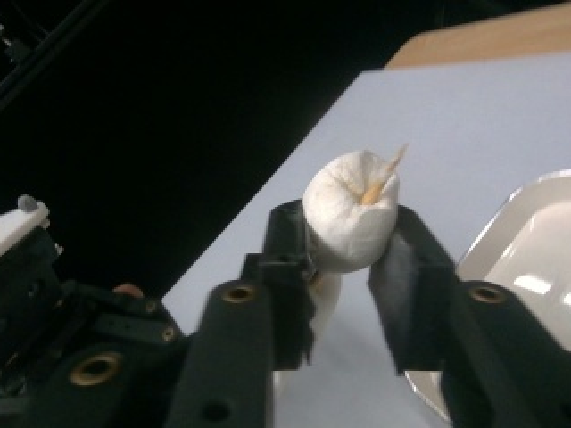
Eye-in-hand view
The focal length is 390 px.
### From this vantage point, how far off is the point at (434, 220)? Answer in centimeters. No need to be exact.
28 cm.

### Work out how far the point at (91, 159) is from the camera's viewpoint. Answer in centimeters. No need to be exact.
99 cm.

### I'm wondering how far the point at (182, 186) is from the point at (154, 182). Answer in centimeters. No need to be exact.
7 cm.

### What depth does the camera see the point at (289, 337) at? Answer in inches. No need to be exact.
3 in.

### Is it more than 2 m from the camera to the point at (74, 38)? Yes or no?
No.

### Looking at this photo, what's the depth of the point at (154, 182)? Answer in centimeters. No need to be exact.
106 cm.

